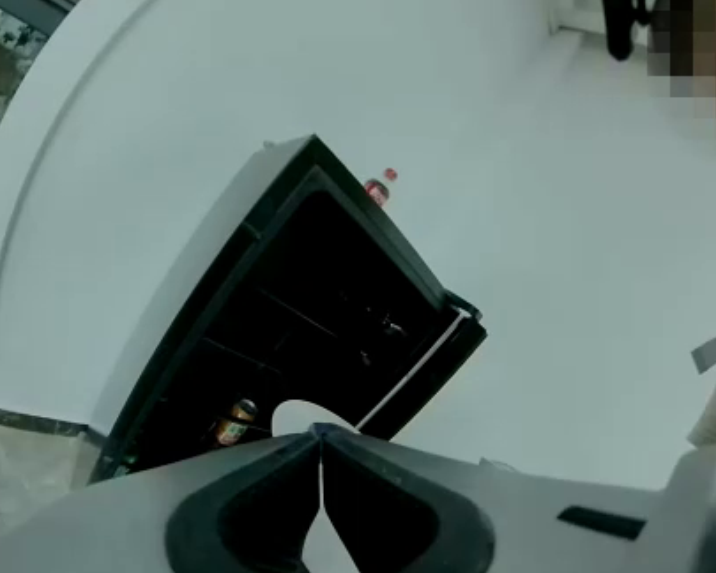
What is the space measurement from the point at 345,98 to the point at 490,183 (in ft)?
2.047

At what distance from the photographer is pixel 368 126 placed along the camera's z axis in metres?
0.561

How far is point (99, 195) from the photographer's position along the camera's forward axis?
336mm

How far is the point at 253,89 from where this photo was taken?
1.322ft

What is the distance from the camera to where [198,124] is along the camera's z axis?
1.250 ft

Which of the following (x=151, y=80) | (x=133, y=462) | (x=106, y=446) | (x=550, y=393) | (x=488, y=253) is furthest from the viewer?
(x=488, y=253)

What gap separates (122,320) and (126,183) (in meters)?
0.308

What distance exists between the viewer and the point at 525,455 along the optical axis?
0.580 m

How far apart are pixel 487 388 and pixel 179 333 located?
747 millimetres

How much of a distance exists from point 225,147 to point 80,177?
0.271 metres

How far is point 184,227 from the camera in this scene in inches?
17.99

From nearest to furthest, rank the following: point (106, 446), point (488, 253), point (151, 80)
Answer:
1. point (106, 446)
2. point (151, 80)
3. point (488, 253)

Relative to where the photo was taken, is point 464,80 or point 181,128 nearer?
point 181,128

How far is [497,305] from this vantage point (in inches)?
29.79

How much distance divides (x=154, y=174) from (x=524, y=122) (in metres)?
1.220

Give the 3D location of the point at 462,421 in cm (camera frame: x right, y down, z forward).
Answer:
(30.1, 37.1, 68.4)

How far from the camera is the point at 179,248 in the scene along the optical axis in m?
0.467

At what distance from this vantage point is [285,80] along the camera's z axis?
0.427 m

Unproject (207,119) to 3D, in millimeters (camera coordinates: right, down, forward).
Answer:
(-251, -301, 385)

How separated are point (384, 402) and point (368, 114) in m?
0.595

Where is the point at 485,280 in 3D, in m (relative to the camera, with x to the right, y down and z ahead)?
(0.389, -0.022, 0.796)

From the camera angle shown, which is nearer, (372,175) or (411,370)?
(411,370)
